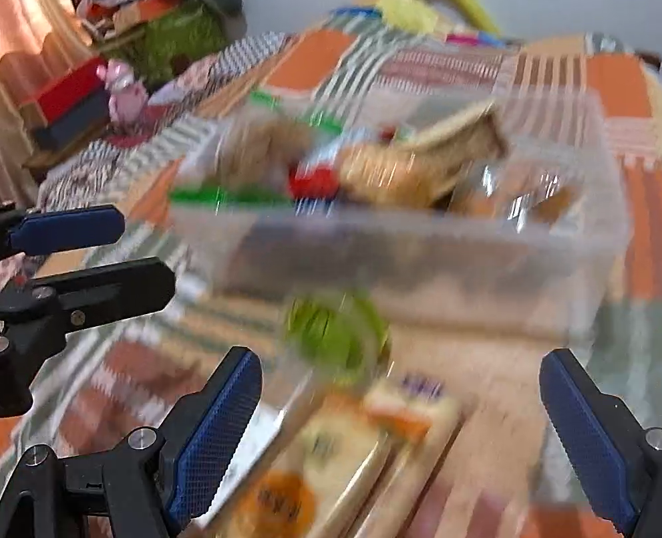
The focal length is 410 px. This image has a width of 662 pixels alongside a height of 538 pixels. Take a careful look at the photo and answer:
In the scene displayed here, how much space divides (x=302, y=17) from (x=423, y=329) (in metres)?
1.746

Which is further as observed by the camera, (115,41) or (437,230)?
(115,41)

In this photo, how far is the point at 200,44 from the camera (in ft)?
5.085

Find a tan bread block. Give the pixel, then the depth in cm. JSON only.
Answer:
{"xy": [464, 134], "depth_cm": 22.2}

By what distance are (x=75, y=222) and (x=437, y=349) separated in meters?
0.190

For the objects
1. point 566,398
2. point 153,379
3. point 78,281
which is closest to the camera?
point 566,398

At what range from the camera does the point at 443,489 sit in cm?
15.1

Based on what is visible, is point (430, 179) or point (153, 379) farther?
point (153, 379)

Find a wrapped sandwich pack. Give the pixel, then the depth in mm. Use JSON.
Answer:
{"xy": [310, 482], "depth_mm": 129}

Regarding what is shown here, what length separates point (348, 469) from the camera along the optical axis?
12.9 centimetres

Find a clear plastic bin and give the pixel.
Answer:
(411, 261)

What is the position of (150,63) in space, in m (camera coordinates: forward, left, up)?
(1.447, 0.782, 0.822)

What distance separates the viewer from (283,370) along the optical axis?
0.619ft

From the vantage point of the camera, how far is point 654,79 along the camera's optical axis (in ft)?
1.384

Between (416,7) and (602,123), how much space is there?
741 mm

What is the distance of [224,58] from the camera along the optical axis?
3.574 ft

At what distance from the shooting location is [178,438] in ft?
0.254

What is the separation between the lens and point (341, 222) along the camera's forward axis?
19.2 centimetres

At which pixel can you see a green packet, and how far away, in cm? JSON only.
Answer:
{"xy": [337, 328], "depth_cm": 18.7}

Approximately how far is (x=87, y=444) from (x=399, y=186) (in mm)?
249

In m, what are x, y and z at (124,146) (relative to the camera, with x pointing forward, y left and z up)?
(0.946, 0.547, 0.303)
